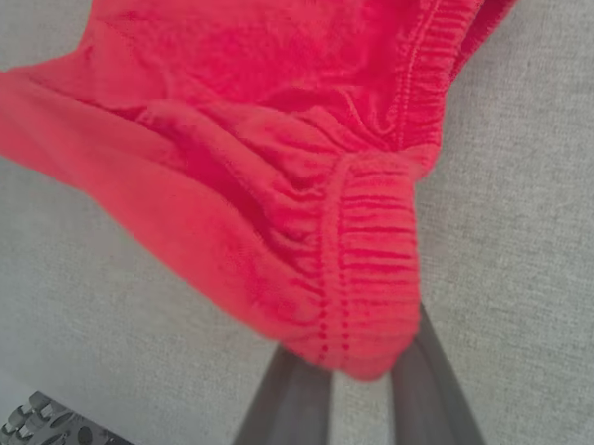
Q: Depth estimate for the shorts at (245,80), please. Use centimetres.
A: 18.5
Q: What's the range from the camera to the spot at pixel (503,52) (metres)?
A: 0.154
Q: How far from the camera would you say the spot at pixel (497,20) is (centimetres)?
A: 14.2
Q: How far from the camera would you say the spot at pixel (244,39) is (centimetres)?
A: 18.8
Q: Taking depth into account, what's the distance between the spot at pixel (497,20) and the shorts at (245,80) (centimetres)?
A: 10.8
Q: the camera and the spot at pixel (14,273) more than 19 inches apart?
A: no
